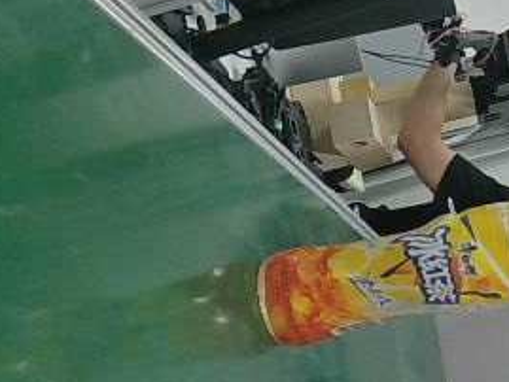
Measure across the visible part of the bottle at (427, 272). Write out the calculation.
Real span ≈ 5.5 cm
Edges: (419, 230), (435, 310)
Apparent span = √((435 − 419)² + (310 − 230)²) = 82 px
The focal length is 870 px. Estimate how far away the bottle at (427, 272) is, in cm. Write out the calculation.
Distance from the camera = focal length × real span / apparent span = 870 × 5.5 / 82 = 58.4 cm
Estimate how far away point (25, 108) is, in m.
0.343
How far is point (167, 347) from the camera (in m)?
0.426
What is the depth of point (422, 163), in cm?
194.8
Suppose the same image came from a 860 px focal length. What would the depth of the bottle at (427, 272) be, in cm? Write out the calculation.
Distance from the camera = focal length × real span / apparent span = 860 × 5.5 / 82 = 57.7 cm
